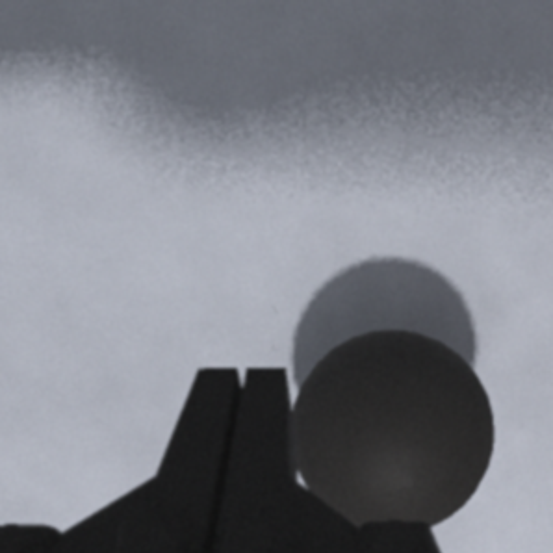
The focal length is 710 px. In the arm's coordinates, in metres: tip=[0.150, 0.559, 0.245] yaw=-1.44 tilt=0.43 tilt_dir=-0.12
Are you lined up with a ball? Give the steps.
Ball: pixel (394, 429)
Where the gripper would land: (274, 225)
Gap right in the picture ~ 0.032 m
Gap up in the picture ~ -0.048 m
Picture right, in the arm's axes = (cos(yaw), sin(yaw)) = (cos(-1.44), sin(-1.44)) = (0.130, -0.991)
Picture up, in the arm's axes = (-sin(yaw), cos(yaw)) = (0.991, 0.130)
Move = gap right * picture right + gap up * picture up = 0.032 * (0.130, -0.991) + (-0.048) * (0.991, 0.130) = (-0.043, -0.038) m
New position = tip + move = (0.150, 0.559) + (-0.043, -0.038) = (0.107, 0.521) m
Length of the move = sqrt((-0.043)**2 + (-0.038)**2) = 0.057 m
Lined up (within 0.02 m)? 0.057 >= 0.02, so no
